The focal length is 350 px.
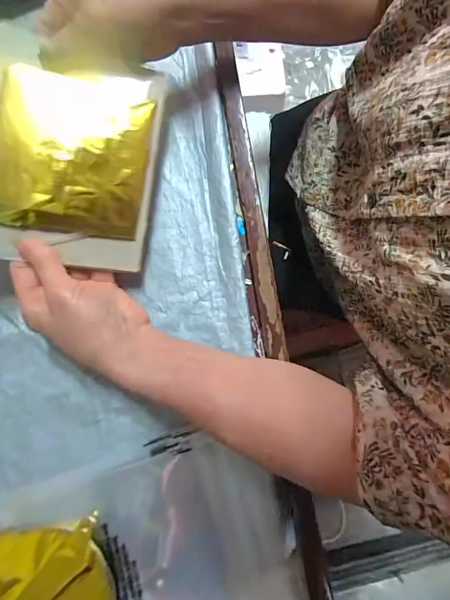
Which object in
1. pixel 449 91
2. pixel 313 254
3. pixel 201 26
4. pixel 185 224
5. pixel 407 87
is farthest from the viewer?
pixel 313 254

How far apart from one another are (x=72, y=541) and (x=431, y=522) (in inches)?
12.49

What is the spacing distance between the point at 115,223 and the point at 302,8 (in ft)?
0.893

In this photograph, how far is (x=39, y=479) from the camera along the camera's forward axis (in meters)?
0.405

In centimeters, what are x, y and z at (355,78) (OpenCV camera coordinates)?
(13.5, -23.0, 30.6)

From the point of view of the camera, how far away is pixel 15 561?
397 mm

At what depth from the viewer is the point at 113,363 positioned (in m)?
0.302

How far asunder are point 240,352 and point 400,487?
0.581 feet

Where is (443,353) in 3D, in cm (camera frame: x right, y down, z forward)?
(14.9, 3.3, 22.3)

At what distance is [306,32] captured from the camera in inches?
11.96

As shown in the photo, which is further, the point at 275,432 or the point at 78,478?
the point at 78,478

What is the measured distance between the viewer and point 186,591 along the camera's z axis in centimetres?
34.7

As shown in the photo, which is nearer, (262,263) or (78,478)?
(262,263)

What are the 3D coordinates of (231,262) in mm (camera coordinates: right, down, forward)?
(11, -45, 368)

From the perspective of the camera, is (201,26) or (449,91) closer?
(449,91)

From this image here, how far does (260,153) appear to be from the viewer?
1.634 feet

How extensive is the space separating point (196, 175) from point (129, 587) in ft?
1.316

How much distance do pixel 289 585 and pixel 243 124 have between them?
45.1 centimetres

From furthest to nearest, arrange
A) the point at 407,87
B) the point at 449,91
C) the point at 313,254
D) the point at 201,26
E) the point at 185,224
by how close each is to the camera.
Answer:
the point at 313,254 > the point at 185,224 > the point at 201,26 > the point at 407,87 > the point at 449,91

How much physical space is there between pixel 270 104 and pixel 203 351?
0.903m

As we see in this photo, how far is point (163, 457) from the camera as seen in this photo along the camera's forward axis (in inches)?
14.95

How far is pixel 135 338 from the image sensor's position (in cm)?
30.9

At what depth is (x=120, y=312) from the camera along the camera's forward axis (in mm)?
320
